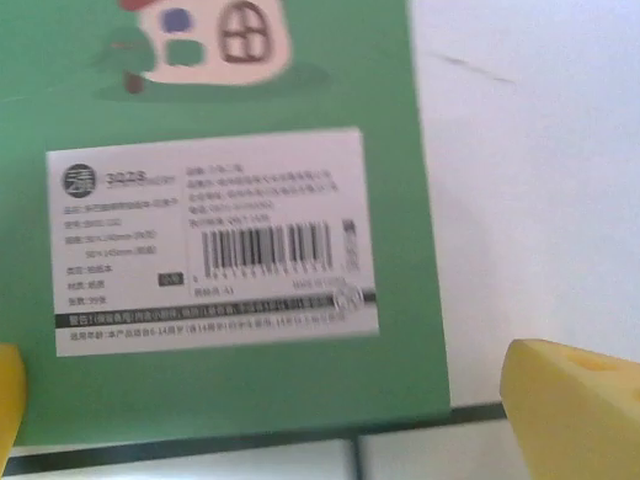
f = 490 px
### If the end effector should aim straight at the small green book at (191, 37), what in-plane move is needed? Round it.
0.01 meters to the left; 0.06 meters up.

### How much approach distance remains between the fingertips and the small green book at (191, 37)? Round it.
0.04 meters.

